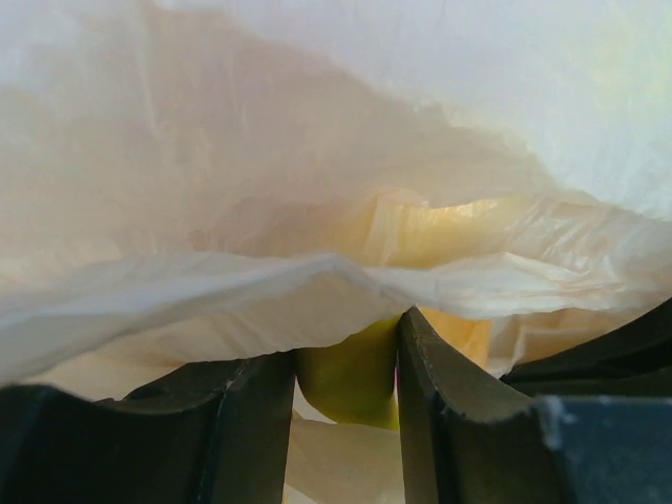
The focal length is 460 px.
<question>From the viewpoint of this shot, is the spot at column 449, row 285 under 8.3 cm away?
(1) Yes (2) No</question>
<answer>2</answer>
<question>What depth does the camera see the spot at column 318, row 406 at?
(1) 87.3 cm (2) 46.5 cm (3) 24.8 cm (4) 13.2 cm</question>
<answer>4</answer>
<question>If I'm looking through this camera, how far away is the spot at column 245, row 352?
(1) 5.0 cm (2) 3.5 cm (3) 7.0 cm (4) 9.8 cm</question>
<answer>4</answer>
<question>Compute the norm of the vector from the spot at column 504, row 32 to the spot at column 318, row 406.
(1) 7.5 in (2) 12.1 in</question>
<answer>1</answer>
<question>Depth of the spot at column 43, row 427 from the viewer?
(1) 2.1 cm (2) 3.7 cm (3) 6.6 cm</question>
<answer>2</answer>
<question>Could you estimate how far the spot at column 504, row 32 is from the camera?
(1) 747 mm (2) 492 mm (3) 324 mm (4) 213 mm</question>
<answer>4</answer>
